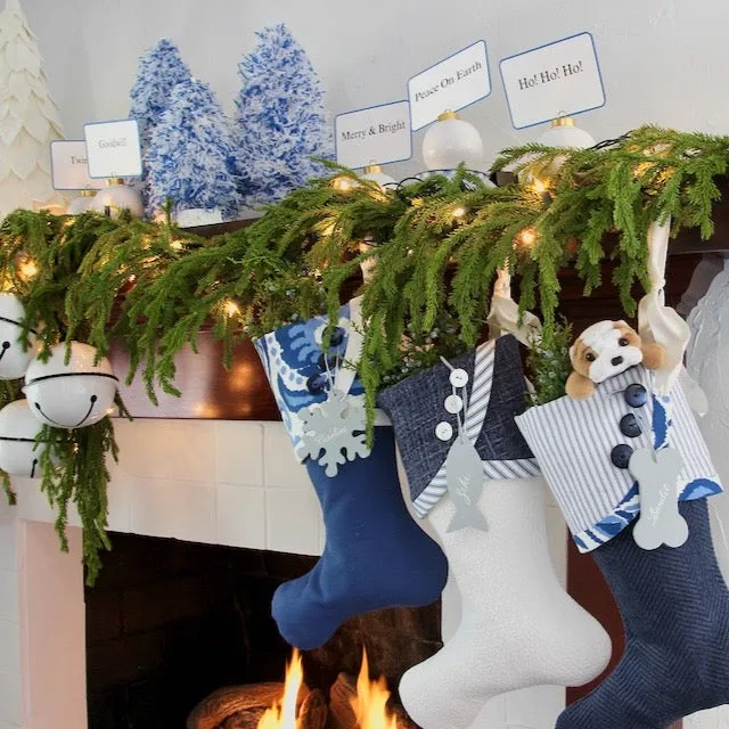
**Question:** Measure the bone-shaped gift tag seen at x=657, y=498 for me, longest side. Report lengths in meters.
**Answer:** 0.12 m

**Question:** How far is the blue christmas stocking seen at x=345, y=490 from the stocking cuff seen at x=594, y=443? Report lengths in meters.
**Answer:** 0.41 m

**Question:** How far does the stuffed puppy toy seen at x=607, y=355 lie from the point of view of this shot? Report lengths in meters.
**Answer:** 1.56 m

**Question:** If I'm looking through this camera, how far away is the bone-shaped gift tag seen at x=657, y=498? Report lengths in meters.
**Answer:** 1.57 m

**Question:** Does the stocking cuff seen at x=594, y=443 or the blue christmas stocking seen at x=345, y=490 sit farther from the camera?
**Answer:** the blue christmas stocking

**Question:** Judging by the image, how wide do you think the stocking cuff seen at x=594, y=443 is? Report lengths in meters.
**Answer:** 0.20 m

